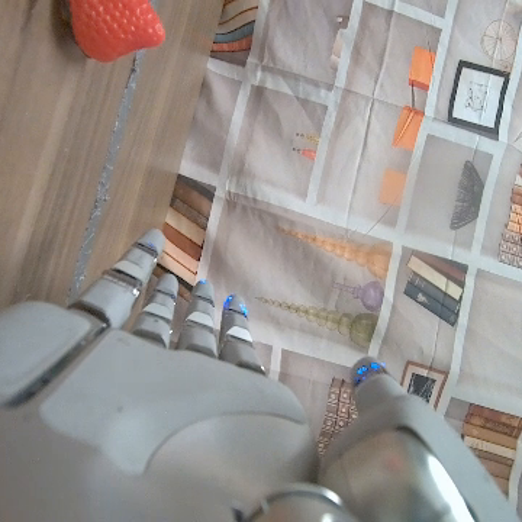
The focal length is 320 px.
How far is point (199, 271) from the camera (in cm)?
52.1
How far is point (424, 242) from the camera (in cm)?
54.8
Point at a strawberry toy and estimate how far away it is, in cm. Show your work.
Pixel: (116, 26)
Edge pixels: (73, 31), (164, 31)
Span in pixels = 164 - 73 = 91 px
Physical span ~ 4.4 cm
Depth = focal length * physical span / span in pixels = 320 * 4.4 / 91 = 15.5 cm
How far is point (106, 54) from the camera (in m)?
0.170
